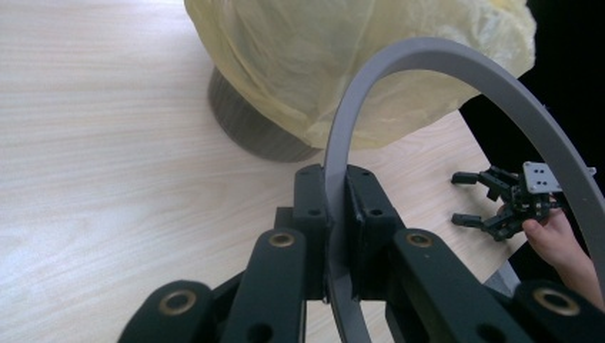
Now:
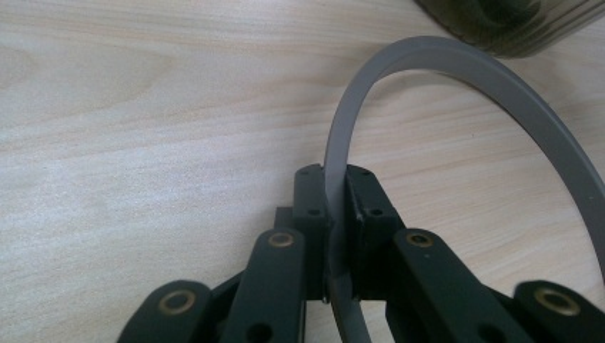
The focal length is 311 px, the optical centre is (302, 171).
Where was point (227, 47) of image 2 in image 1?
[116, 205]
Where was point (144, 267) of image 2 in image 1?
[82, 323]
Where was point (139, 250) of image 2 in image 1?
[79, 316]
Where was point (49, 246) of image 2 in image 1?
[36, 323]
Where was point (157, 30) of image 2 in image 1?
[77, 206]
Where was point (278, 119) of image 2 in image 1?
[147, 237]
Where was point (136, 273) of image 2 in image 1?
[78, 327]
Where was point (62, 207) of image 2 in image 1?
[40, 305]
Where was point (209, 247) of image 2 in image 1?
[113, 308]
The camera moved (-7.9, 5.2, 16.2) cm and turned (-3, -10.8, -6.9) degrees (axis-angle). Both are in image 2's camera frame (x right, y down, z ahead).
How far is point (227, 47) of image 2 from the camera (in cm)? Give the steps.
Same point in image 1: (116, 205)
Lens distortion: small
With the camera's turn undone = (116, 205) rotated by (3, 10.8, 6.9) degrees = (187, 169)
Disparity in y = 169 − 47 = 122 px
Pixels from centre = 169 − 171 = -2 px
Depth = (focal length × move down − pixels from centre × move ahead) / disparity = (311 × 5.2 − (-2) × 16.2) / 122 = (1617.2 − (-32.4)) / 122 = 1649.6 / 122 = 13.5 cm
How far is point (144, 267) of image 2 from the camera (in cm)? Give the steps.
Same point in image 1: (82, 323)
Lens distortion: small
With the camera's turn undone = (82, 323) rotated by (3, 10.8, 6.9) degrees = (151, 268)
Disparity in x = 151 − 144 = 7 px, too small to triangulate
Depth ≈ 9.8 cm
